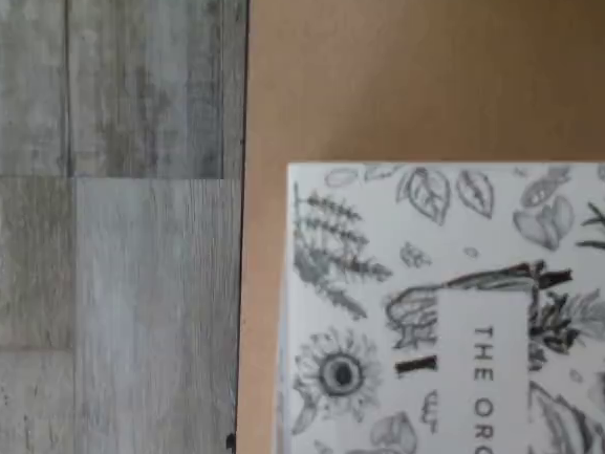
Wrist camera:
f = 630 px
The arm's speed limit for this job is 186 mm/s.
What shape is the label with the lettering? rectangular
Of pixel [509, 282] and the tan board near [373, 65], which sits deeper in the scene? The tan board near [373, 65].
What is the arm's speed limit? The arm's speed limit is 186 mm/s.
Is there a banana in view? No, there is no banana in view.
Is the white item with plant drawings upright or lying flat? lying flat
